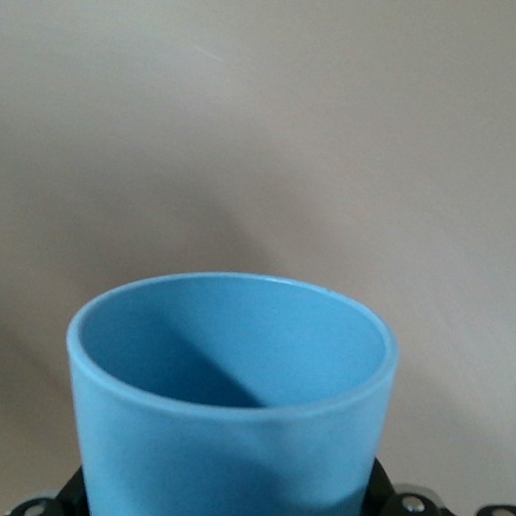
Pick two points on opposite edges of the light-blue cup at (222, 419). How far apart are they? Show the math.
True span ≈ 6.9 cm
Edges: (77, 419), (383, 419)
Span in the image = 383 − 77 = 306 px
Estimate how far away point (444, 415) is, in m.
0.25
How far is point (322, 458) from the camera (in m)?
0.09
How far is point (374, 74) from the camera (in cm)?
24.1
